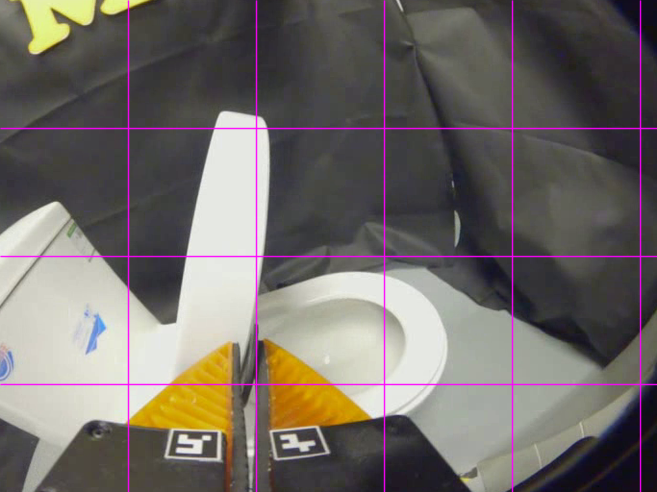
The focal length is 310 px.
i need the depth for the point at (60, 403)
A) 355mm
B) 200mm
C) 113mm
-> B
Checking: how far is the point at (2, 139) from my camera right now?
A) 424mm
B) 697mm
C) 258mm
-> A
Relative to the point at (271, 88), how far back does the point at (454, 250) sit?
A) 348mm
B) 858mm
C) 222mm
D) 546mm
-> A
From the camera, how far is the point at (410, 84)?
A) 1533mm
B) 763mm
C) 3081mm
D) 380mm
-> B
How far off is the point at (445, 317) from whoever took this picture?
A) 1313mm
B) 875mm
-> B
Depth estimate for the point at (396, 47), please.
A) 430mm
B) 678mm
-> B
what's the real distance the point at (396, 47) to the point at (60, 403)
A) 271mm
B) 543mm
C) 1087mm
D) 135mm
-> C
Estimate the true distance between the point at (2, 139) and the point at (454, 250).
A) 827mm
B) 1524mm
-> B
